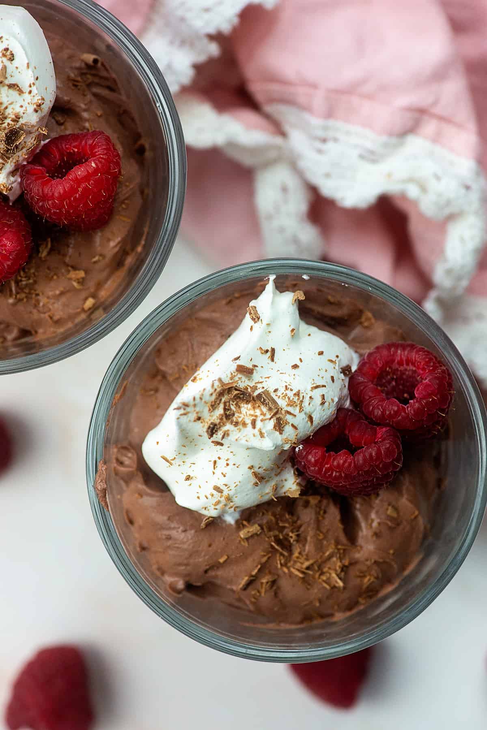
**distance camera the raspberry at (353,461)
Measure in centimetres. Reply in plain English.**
The raspberry at (353,461) sits about 20.5 centimetres away.

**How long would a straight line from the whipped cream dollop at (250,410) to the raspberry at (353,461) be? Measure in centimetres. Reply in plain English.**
Best guess: 2.2 centimetres.

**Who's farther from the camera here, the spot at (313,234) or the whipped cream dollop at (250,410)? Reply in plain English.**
Probably the spot at (313,234).

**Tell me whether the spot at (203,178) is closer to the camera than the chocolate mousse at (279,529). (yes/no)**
no

